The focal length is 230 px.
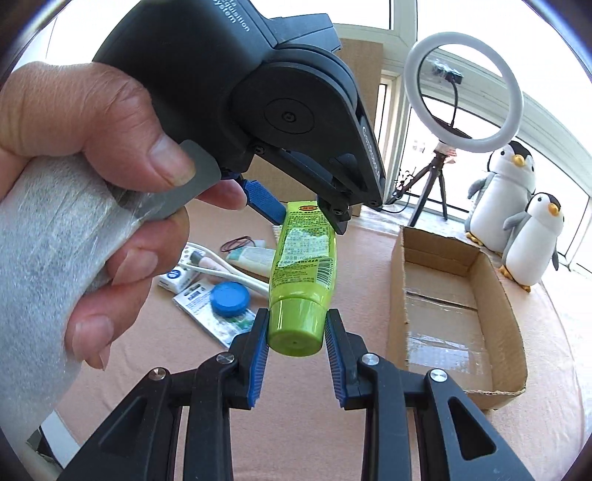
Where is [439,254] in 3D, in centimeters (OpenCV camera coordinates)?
(22.1, -0.1, 30.5)

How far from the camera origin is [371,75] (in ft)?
1.01

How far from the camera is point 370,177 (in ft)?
0.36

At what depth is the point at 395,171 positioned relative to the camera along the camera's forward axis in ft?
1.57

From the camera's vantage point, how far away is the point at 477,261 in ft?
0.91

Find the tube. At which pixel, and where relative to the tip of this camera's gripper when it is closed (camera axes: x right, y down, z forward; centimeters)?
(301, 273), offset (0.1, -2.7, -1.0)

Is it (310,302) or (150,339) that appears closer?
(310,302)

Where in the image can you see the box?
(518, 333)

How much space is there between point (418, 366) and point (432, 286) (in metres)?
0.14

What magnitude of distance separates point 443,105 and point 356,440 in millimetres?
607

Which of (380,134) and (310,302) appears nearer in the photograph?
(310,302)

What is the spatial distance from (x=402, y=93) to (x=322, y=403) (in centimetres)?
55.1

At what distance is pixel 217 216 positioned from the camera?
0.47m

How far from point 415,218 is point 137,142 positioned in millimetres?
453

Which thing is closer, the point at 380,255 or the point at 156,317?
the point at 156,317

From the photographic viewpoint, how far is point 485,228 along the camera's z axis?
38.0 cm

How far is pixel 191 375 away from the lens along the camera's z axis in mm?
68

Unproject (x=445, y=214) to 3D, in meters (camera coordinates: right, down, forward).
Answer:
(0.361, -0.101, 0.465)

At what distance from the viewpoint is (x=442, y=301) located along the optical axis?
274 millimetres
